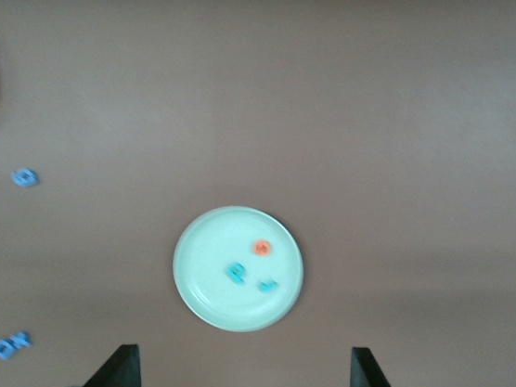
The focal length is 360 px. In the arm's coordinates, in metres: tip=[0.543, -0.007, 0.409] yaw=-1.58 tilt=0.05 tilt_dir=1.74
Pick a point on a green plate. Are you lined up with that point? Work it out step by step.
Green plate: pixel (238, 262)
Going straight down, the gripper lands at: (274, 230)
Error right in the image ≈ -0.060 m
Error up in the image ≈ -0.052 m
Image right, in the arm's axes = (cos(yaw), sin(yaw)) = (cos(-1.58), sin(-1.58)) = (-0.009, -1.000)
Image up, in the arm's axes = (-sin(yaw), cos(yaw)) = (1.000, -0.009)
Move = error right · image right + error up · image up = -0.060 · (-0.009, -1.000) + (-0.052) · (1.000, -0.009) = (-0.051, 0.060) m
New position = tip + move = (0.543, -0.007) + (-0.051, 0.060) = (0.492, 0.053) m
Length of the move = √((-0.051)² + 0.060²) = 0.079 m
Lined up (within 0.02 m)? 0.079 ≥ 0.02, so no
